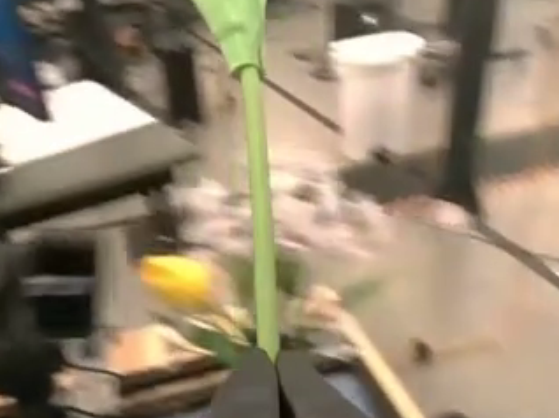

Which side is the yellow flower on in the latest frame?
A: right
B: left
B: left
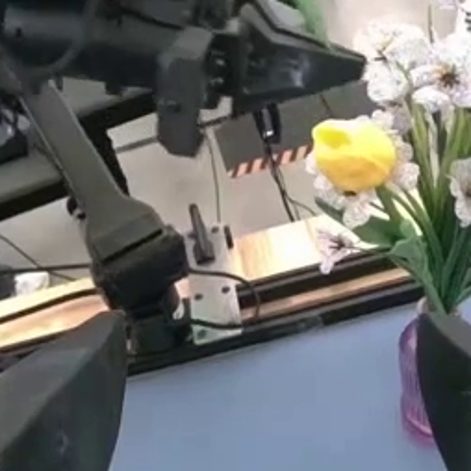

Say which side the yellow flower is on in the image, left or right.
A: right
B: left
A: right
